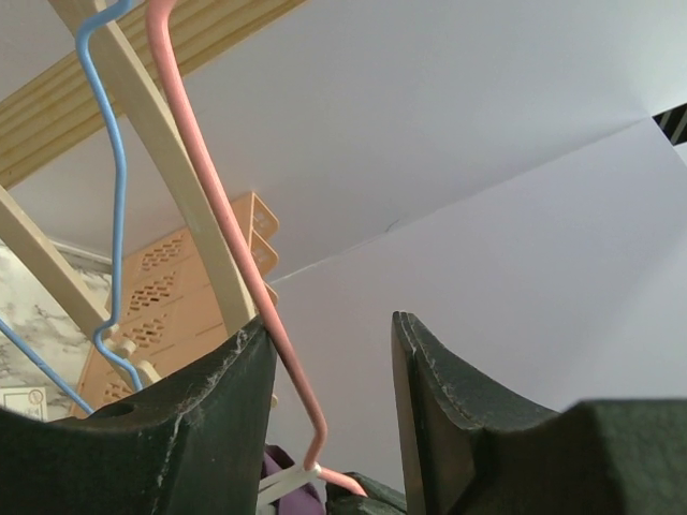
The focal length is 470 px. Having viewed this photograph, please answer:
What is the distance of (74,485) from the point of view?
0.048 meters

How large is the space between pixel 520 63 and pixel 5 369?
763mm

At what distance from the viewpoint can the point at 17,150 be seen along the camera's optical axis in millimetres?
338

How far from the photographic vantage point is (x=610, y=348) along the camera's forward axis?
0.765 meters

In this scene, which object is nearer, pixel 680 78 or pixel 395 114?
pixel 395 114

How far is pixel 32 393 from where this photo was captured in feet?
1.781

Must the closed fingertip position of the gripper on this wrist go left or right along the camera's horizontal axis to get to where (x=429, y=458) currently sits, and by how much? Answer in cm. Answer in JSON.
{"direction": "right", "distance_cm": 1.8}

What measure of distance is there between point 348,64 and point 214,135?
0.192 m

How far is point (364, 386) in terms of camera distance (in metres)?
0.939

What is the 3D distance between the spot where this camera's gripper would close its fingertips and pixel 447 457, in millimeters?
80

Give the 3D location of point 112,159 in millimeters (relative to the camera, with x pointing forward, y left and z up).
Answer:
(585, 287, 122)

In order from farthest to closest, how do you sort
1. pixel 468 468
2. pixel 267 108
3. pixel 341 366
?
pixel 341 366 → pixel 267 108 → pixel 468 468

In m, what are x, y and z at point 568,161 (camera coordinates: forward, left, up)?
(0.877, -0.434, 0.185)

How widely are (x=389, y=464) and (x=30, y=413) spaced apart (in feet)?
1.982

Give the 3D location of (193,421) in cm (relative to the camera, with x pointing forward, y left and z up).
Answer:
(7.3, 2.4, -2.6)

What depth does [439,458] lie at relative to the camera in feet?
0.254

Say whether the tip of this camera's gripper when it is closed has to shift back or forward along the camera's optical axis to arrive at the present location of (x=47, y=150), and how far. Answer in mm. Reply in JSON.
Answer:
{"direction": "forward", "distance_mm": 188}

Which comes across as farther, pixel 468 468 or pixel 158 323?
pixel 158 323

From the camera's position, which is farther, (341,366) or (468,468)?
(341,366)

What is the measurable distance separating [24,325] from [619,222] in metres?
0.941

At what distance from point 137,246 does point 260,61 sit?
1.358ft

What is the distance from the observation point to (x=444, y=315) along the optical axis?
2.965 ft

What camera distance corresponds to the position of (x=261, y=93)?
0.559m

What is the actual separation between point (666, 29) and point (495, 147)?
28.5cm

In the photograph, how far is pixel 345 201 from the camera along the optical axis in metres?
0.839

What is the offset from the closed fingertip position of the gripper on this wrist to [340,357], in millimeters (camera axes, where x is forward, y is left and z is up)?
(827, 3, -191)

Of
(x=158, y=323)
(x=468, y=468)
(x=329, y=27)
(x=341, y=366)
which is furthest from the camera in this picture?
(x=341, y=366)
